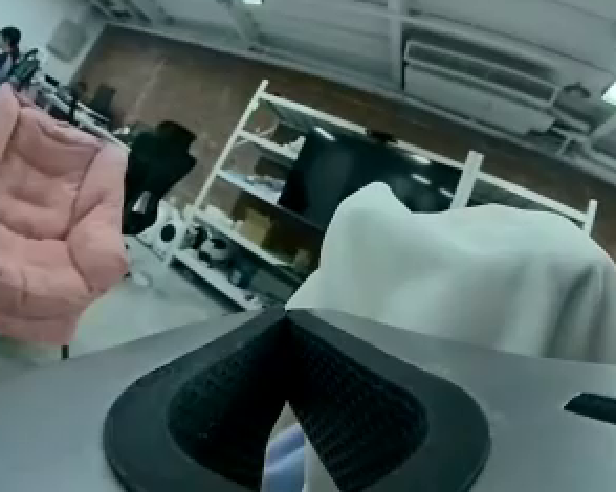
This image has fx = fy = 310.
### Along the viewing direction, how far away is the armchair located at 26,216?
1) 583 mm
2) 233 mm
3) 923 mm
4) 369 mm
3) 923 mm

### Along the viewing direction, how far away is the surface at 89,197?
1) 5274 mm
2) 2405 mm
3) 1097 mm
3) 1097 mm

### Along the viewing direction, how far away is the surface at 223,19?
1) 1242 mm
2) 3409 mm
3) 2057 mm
2) 3409 mm

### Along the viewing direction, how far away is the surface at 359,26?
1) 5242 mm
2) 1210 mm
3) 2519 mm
3) 2519 mm

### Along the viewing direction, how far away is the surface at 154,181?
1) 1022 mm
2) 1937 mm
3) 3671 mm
2) 1937 mm

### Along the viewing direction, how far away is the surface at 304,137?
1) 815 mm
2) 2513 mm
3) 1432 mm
2) 2513 mm

